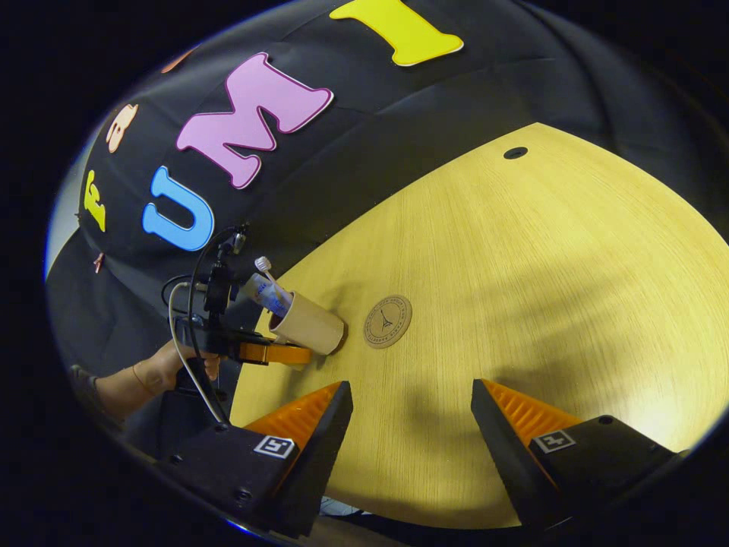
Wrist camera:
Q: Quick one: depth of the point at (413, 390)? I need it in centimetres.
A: The depth is 23.7 centimetres.
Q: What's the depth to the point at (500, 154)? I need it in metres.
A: It's about 0.400 metres away.
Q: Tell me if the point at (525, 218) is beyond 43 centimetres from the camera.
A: No.
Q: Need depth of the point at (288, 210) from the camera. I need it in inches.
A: Around 26.6 inches.
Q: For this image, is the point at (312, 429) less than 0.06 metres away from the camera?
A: No.
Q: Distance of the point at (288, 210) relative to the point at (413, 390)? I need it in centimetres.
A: About 62.7 centimetres.
